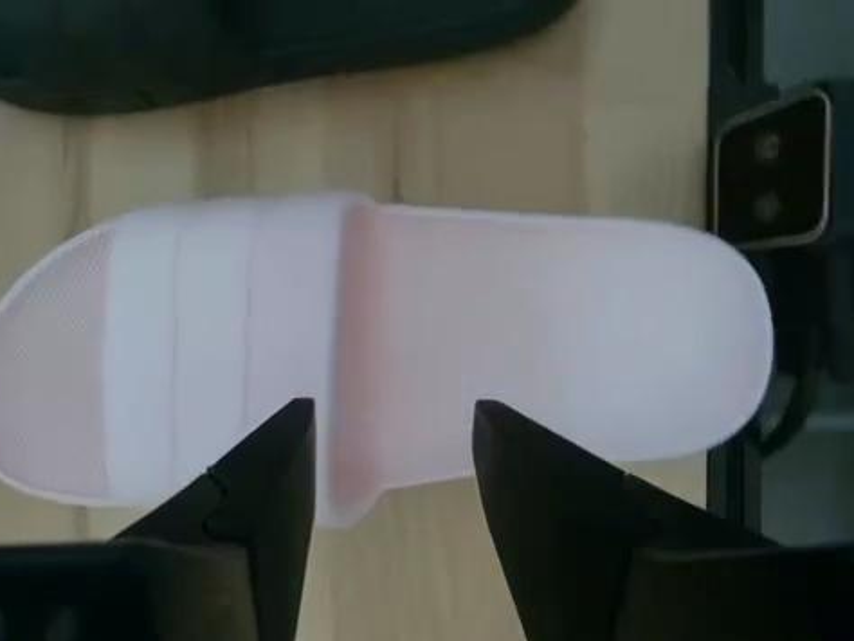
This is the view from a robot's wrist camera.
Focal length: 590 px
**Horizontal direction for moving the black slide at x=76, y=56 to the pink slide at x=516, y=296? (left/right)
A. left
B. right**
B

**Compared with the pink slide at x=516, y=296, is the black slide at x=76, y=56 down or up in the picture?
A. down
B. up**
B

